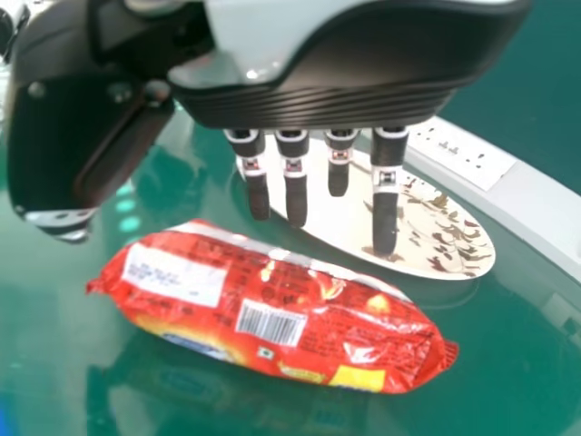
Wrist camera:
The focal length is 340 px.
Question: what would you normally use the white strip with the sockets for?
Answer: plugging in electrical devices

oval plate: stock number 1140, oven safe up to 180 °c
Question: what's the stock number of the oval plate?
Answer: 1140

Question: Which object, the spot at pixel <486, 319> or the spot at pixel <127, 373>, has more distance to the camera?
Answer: Probably the spot at pixel <486, 319>.

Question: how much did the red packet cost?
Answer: can't tell from the photo

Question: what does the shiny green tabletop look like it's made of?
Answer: glass, or something glossy like it

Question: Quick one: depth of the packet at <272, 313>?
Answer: 12.7 cm.

